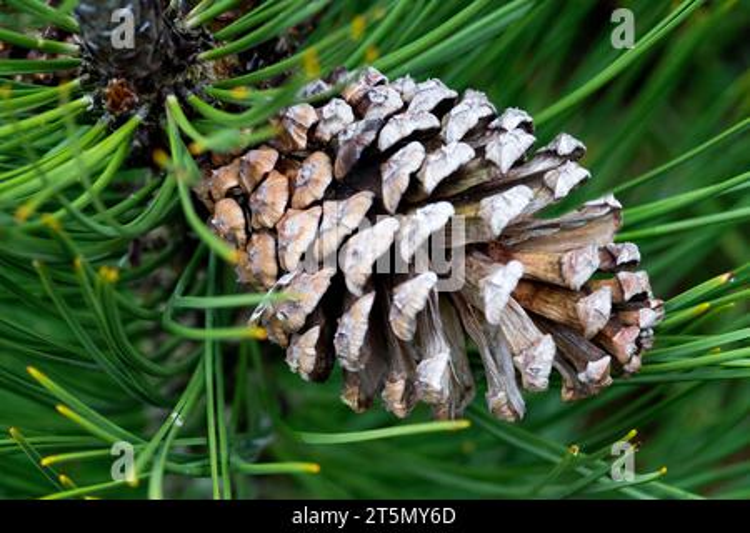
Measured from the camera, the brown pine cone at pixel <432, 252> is 240 mm away.
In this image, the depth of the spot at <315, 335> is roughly 239 mm.
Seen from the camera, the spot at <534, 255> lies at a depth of 245 mm.
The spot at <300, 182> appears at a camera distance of 241 mm.
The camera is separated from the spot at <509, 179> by 247 mm.
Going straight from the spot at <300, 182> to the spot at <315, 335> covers 23 mm.
